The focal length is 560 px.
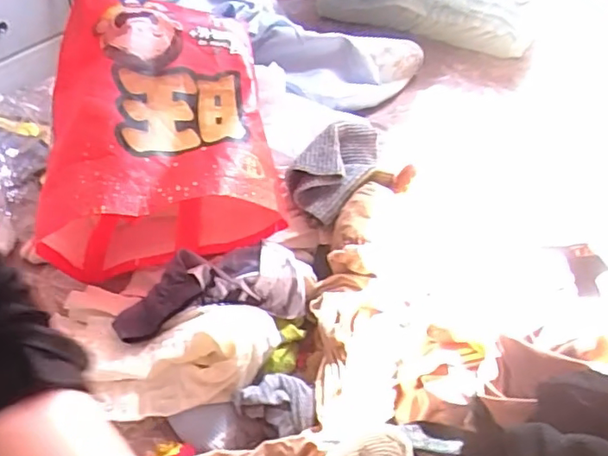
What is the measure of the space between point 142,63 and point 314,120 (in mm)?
305

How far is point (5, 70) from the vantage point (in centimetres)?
134.5

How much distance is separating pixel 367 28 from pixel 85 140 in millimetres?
787

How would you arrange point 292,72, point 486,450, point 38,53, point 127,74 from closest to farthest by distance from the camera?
point 486,450 < point 127,74 < point 292,72 < point 38,53

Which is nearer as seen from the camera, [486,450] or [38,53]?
[486,450]

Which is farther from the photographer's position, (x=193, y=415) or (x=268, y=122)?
(x=268, y=122)

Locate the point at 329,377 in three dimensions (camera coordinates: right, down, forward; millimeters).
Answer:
(22, 128, 477)

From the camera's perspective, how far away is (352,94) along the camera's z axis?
0.976m

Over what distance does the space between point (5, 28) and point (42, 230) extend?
1.012 meters

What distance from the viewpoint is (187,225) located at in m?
0.671

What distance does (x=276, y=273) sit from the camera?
0.564 meters

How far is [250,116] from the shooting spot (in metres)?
0.613

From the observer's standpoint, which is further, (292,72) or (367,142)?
(292,72)

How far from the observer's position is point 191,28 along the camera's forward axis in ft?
2.217

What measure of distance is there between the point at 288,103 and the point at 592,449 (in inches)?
25.76

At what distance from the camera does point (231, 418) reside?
50.0cm

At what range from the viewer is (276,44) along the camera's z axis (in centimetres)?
95.5

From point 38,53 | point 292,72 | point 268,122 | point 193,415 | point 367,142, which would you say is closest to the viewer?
point 193,415

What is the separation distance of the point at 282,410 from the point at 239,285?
5.43 inches

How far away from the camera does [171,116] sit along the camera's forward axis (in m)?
0.616

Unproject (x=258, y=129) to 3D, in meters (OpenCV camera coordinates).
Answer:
(-0.050, -0.109, 0.618)

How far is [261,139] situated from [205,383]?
0.268m

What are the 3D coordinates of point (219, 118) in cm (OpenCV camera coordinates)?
(-9.2, -11.9, 60.9)
